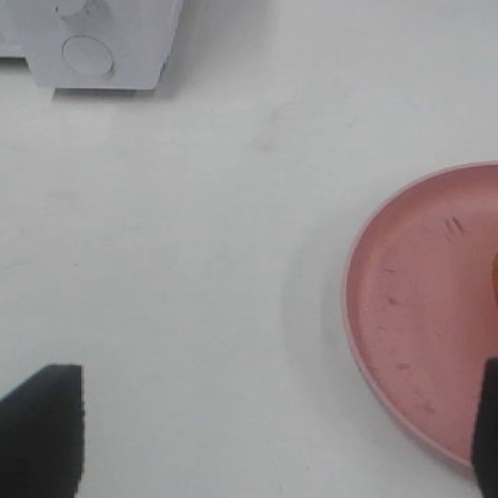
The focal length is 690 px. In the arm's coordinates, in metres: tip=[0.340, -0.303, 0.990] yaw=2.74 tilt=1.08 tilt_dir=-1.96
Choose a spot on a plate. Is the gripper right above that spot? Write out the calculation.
Plate: pixel (431, 330)
Where the gripper would land: below the image
Error right in the image ≈ 0.083 m
Error up in the image ≈ 0.153 m
Image right, in the arm's axes = (cos(yaw), sin(yaw)) = (cos(2.74), sin(2.74)) = (-0.920, 0.391)
Image up, in the arm's axes = (-sin(yaw), cos(yaw)) = (-0.391, -0.920)
Move = error right * image right + error up * image up = 0.083 * (-0.920, 0.391) + 0.153 * (-0.391, -0.920) = (-0.136, -0.108) m
New position = tip + move = (0.340, -0.303) + (-0.136, -0.108) = (0.204, -0.411) m
Length of the move = sqrt((-0.136)^2 + (-0.108)^2) = 0.174 m
Lined up (within 0.02 m)? 0.174 >= 0.02, so no
